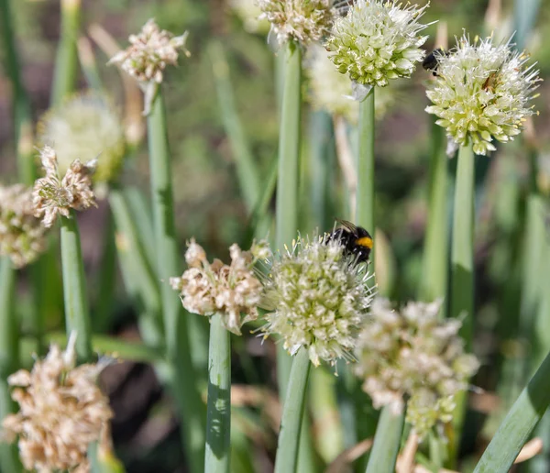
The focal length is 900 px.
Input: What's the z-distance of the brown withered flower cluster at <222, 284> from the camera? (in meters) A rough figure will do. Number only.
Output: 0.36
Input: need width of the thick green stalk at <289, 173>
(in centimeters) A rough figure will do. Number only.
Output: 1
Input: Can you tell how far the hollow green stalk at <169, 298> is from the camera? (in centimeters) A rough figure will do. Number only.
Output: 46
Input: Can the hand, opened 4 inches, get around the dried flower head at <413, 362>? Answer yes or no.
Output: Yes
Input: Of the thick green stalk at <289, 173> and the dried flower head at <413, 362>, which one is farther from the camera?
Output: thick green stalk
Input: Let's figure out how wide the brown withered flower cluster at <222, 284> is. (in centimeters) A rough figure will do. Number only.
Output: 4
